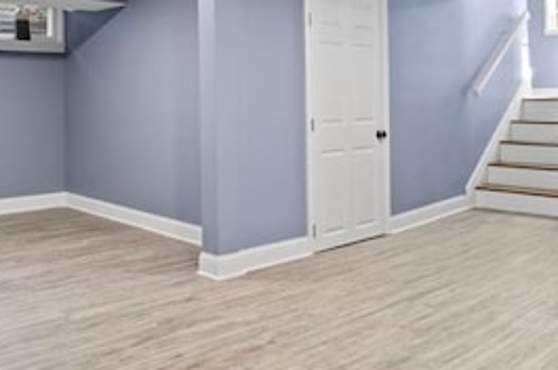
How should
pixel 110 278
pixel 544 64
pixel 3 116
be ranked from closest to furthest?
1. pixel 110 278
2. pixel 3 116
3. pixel 544 64

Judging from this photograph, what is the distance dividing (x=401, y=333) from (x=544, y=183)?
13.6 feet

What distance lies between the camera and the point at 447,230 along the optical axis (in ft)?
20.1

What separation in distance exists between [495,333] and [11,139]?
488cm

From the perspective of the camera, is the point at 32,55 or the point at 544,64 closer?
the point at 32,55

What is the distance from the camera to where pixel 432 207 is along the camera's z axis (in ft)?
21.6

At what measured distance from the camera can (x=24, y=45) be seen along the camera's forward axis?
6.32 meters

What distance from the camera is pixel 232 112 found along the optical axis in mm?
4412

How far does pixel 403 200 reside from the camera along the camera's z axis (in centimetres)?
618

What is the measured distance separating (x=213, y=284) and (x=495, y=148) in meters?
4.50

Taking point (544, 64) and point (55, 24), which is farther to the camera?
point (544, 64)

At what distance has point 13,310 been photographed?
363cm

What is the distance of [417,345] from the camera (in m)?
3.41

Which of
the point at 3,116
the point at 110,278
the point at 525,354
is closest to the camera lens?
the point at 525,354

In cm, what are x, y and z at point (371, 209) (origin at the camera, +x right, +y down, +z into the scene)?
(75, 18, 576)

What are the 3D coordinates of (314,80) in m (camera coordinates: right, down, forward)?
(0.26, -0.83, 5.06)

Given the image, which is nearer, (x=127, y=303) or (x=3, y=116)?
(x=127, y=303)

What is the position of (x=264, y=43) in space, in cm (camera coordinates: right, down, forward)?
(-12, -104, 462)

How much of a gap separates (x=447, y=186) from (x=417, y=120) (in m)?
0.86

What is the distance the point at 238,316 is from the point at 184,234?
1877mm

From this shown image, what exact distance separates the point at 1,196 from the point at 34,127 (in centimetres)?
81

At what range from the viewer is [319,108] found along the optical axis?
5.12 meters

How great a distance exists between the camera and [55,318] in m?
3.53
